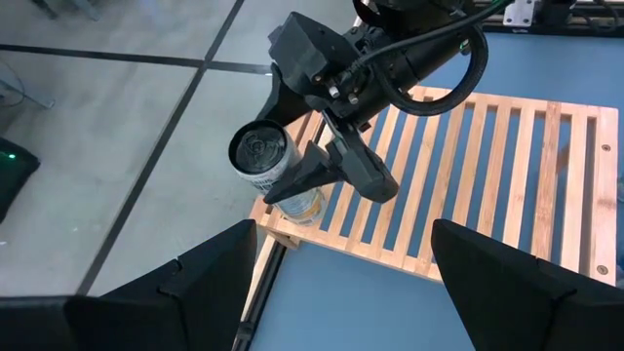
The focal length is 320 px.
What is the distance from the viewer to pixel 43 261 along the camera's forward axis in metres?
1.560

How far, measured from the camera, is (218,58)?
1.902 metres

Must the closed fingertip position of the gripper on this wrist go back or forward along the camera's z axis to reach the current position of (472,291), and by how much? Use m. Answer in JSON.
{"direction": "back", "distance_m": 0.026}

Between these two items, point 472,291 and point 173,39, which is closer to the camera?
point 472,291

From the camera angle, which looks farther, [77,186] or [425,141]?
[77,186]

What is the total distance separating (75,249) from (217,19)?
5.263 feet

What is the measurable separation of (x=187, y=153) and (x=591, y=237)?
5.380 ft

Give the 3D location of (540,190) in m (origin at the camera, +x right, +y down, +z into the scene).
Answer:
(0.253, 0.013, 0.351)

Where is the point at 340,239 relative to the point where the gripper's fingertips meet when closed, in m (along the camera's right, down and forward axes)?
(0.021, 0.055, 0.275)

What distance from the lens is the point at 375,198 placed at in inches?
9.80

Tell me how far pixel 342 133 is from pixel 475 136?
0.232 meters

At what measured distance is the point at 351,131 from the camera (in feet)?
0.846

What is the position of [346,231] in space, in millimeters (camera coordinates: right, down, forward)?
(41, 70, 417)

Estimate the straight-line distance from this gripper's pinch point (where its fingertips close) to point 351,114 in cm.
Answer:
16.8

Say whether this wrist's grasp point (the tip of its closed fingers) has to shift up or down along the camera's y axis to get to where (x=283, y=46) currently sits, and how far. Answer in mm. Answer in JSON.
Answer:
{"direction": "up", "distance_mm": 115}

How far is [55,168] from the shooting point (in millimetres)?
1845

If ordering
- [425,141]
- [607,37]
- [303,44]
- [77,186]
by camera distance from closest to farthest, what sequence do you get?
[303,44] → [425,141] → [607,37] → [77,186]

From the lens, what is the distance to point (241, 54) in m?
1.868

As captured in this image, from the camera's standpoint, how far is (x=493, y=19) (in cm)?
68.7

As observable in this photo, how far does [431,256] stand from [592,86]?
507 mm

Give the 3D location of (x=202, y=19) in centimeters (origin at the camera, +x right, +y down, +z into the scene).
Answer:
(-77.1, -108.3, 213.6)

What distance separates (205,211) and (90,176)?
813 mm

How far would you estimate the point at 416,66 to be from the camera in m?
0.242

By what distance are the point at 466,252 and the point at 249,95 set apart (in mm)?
1750

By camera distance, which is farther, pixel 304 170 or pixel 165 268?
pixel 304 170

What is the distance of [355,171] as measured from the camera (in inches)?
9.37

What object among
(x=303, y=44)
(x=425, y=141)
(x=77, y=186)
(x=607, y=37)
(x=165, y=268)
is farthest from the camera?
(x=77, y=186)
